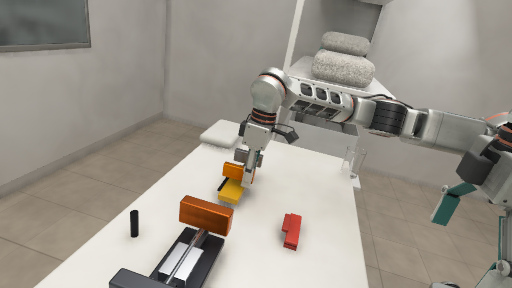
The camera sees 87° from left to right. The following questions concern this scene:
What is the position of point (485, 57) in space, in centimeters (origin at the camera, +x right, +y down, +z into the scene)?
(184.2, -69.4, 216.8)

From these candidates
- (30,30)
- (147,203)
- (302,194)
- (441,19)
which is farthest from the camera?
(441,19)

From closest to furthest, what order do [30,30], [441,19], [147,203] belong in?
[147,203], [30,30], [441,19]

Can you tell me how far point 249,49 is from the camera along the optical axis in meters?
2.594

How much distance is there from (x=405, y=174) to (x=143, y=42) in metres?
2.787

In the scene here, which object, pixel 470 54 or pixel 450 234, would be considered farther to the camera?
pixel 470 54

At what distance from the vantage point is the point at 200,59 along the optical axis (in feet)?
9.019

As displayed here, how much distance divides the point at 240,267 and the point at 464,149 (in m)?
0.657

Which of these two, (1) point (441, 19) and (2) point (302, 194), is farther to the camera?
(1) point (441, 19)

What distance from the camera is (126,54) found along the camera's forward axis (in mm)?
2273

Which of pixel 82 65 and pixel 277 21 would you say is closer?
pixel 82 65

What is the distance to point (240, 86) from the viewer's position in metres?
2.751

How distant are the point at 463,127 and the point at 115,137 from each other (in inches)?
97.14

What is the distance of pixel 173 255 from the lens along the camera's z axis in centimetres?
46.8

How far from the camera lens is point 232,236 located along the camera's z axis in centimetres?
61.1

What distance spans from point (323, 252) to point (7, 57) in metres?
1.809

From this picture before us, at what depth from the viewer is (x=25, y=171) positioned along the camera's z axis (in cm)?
167.6

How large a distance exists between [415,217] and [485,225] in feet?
2.045

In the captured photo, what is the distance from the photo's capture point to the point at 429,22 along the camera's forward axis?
2.173m

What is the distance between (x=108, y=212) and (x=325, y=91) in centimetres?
151.5

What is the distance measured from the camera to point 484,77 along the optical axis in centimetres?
221.9

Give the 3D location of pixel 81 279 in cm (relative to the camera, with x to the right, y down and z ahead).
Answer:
(-29.8, 23.1, 46.1)

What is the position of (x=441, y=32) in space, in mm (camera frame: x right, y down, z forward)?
(1496, -899, 2178)
